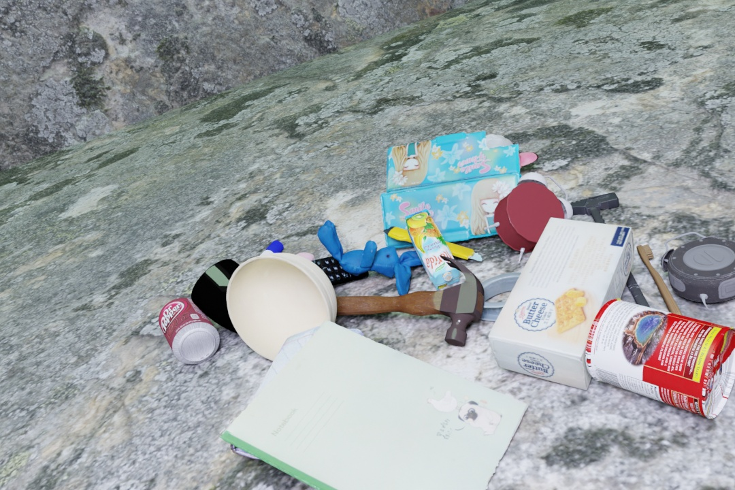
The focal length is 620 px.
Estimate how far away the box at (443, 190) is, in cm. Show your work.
Edges: (386, 175), (520, 175)
Real size ~ 21.1 cm
Size in pixels = 520 - 386 = 134 px
Depth = focal length * real size / size in pixels = 620 * 21.1 / 134 = 97.6 cm
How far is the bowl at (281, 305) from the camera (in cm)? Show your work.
Edges: (234, 329), (324, 272)
Real size ~ 14.1 cm
Size in pixels = sqrt((324 - 234)**2 + (329 - 272)**2) = 107 px
Depth = focal length * real size / size in pixels = 620 * 14.1 / 107 = 81.7 cm
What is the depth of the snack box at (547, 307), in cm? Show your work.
Edges: (591, 222), (532, 376)
Real size ~ 19.0 cm
Size in pixels = sqrt((591 - 532)**2 + (376 - 222)**2) = 165 px
Depth = focal length * real size / size in pixels = 620 * 19.0 / 165 = 71.4 cm
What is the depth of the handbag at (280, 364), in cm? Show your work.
Edges: (352, 328), (243, 456)
Real size ~ 19.3 cm
Size in pixels = sqrt((352 - 243)**2 + (456 - 328)**2) = 168 px
Depth = focal length * real size / size in pixels = 620 * 19.3 / 168 = 71.2 cm
